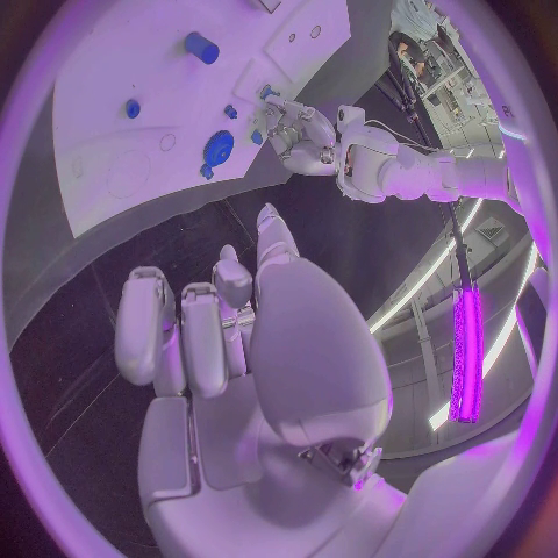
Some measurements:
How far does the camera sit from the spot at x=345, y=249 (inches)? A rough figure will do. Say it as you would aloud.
Forty-one inches.
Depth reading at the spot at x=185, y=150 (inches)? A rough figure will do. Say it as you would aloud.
Seven inches.
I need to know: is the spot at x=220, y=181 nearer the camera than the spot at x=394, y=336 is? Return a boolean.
True
